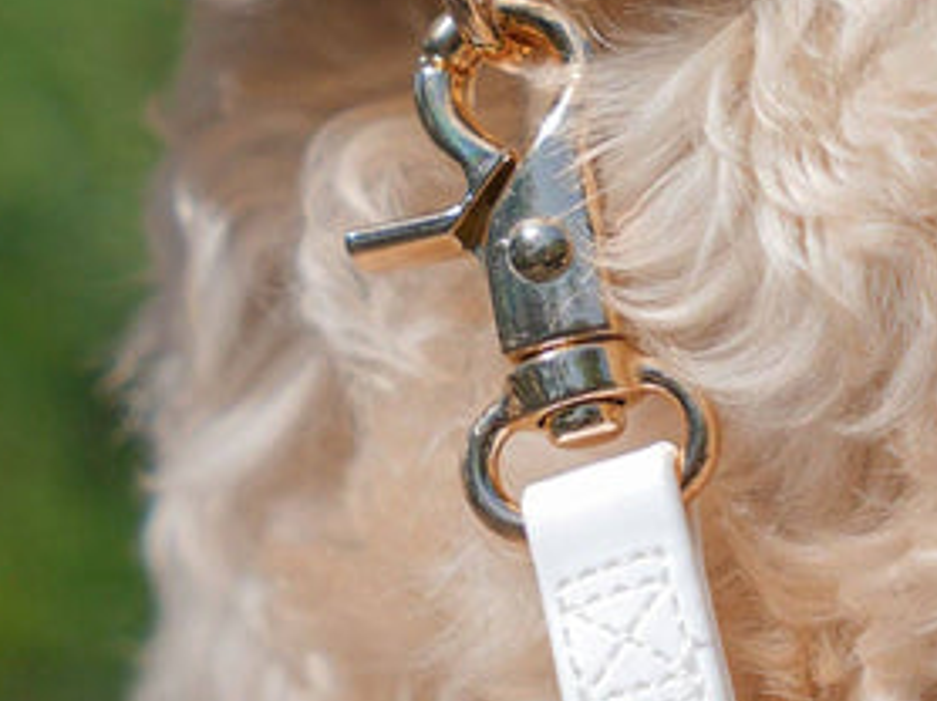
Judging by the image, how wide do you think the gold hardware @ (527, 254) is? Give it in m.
Approximately 0.028m
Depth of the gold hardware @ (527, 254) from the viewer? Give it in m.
Approximately 0.481m
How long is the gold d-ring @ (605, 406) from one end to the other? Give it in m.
Approximately 0.030m
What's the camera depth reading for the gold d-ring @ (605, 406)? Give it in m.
Approximately 0.476m
